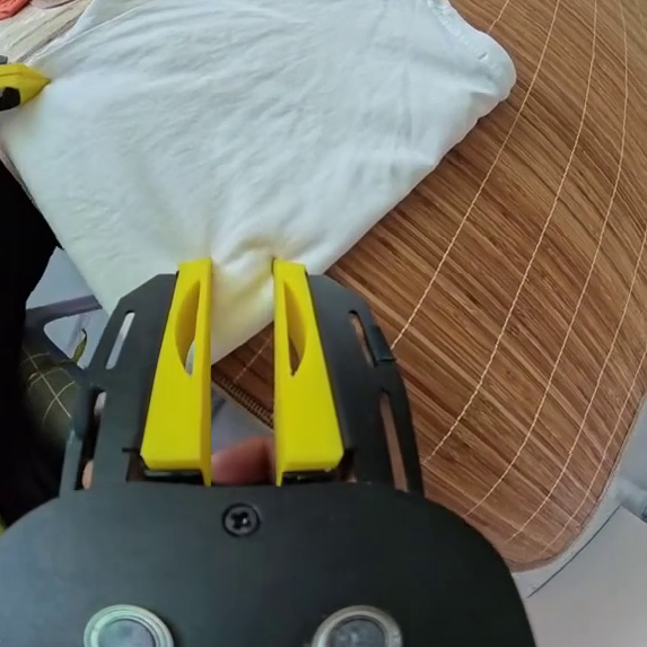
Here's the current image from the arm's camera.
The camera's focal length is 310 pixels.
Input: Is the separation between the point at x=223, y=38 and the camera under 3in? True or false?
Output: False.
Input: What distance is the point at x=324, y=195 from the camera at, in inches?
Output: Its depth is about 8.1in.
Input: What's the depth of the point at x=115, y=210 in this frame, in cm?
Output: I'd estimate 17.1cm.
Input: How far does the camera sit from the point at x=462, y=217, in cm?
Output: 25.0cm.
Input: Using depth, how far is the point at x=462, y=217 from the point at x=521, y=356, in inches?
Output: Looks like 5.0in.
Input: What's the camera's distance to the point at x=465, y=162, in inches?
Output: Somewhere near 9.9in.
